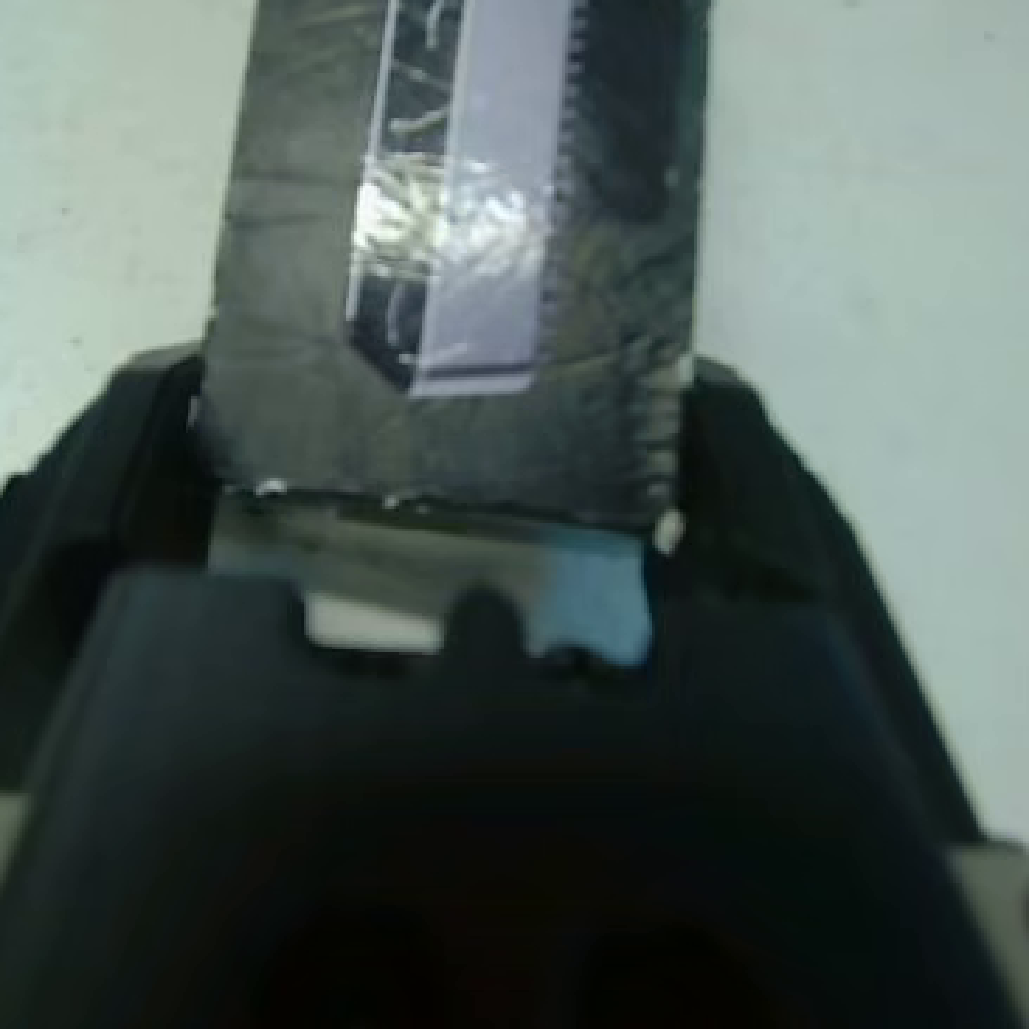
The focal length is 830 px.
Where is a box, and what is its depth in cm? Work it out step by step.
Position in the image: (451, 313)
Edge pixels: (243, 108), (700, 146)
Size in pixels = sqrt((700 - 243)^2 + (146 - 108)^2) = 459 px
True size ≈ 5.4 cm
Depth = focal length * true size / size in pixels = 830 * 5.4 / 459 = 9.8 cm
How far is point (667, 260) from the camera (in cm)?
9.3
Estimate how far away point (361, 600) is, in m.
0.112
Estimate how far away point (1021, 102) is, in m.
0.185
